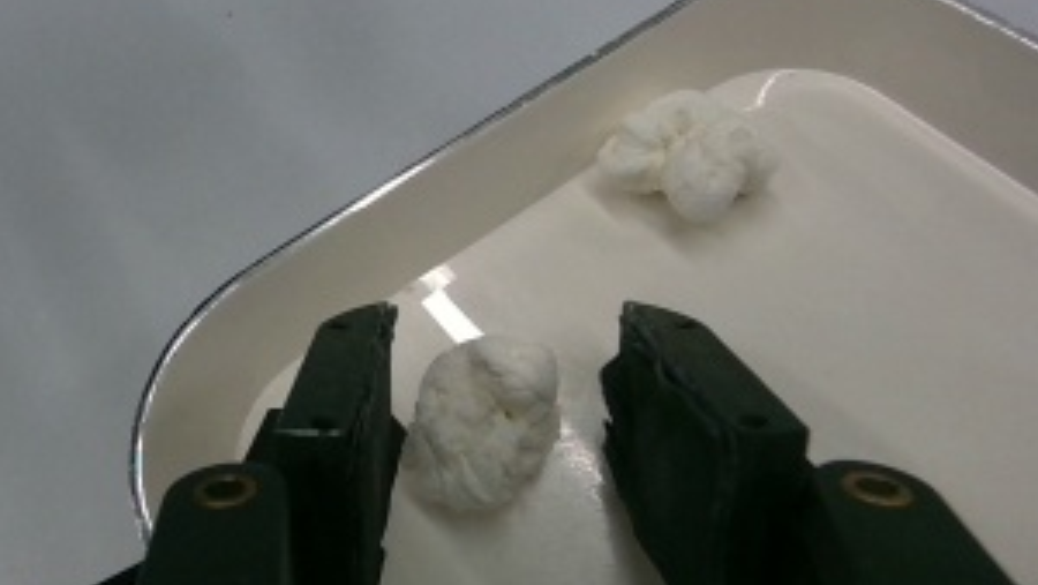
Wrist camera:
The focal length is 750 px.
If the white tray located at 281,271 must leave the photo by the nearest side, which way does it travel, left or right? left
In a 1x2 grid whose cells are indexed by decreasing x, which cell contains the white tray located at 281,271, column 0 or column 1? column 1
